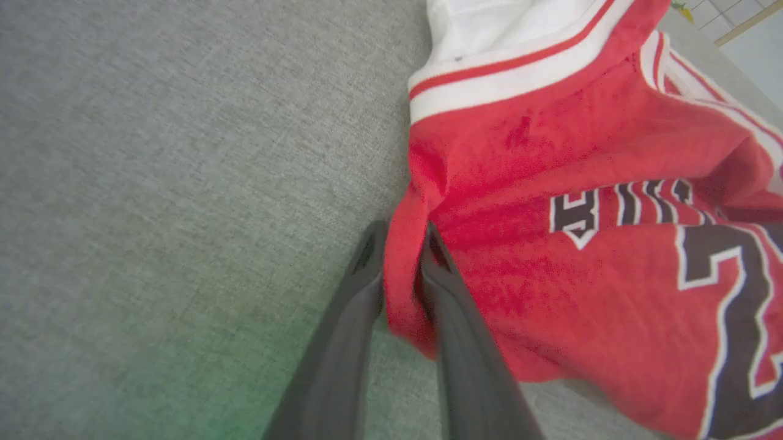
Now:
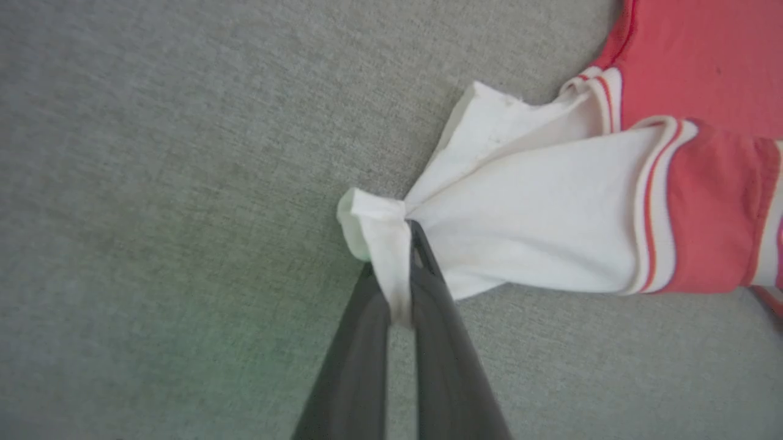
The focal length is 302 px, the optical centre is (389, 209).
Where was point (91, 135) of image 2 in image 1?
[130, 270]
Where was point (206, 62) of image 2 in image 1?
[248, 208]
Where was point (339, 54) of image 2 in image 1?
[368, 205]
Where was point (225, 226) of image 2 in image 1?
[235, 369]
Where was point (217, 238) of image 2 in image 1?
[224, 382]
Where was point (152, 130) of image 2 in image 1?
[186, 268]
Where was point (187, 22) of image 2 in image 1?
[238, 173]
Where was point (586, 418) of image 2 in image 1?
out of view
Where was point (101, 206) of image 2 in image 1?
[121, 339]
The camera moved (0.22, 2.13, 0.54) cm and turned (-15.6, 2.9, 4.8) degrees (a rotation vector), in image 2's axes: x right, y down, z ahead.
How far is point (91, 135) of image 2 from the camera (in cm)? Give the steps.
Same point in image 1: (130, 270)
Lens distortion: too large to triangulate
Estimated depth ≈ 7.9 cm
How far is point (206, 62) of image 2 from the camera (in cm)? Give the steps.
Same point in image 1: (248, 208)
Lens distortion: small
Without the rotation = (248, 208) rotated by (15.6, -2.9, -4.8) degrees = (220, 136)
Parallax in y = 136 − 62 = 74 px
Pixels from centre = 136 − 209 = -73 px
Depth = (focal length × move down − pixels from centre × move ahead) / parallax = (302 × 2.13 − (-73) × 0.54) / 74 = (643.26 − (-39.42)) / 74 = 682.68 / 74 = 9.2 cm
